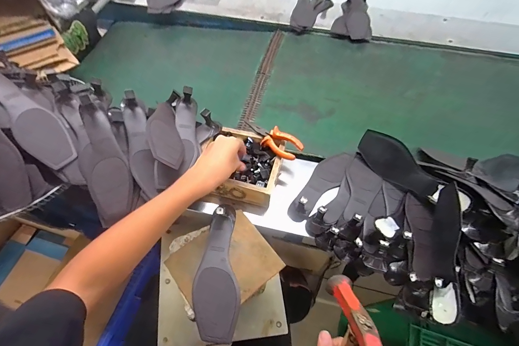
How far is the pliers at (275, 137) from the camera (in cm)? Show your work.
Edges: (249, 121), (300, 151)
True span across the line of sight: about 13.2 cm
Span in pixels = sqrt((300 - 249)^2 + (151 - 121)^2) = 59 px
Focal length: about 250 px
Distance = focal length * true span / span in pixels = 250 * 13.2 / 59 = 55.9 cm
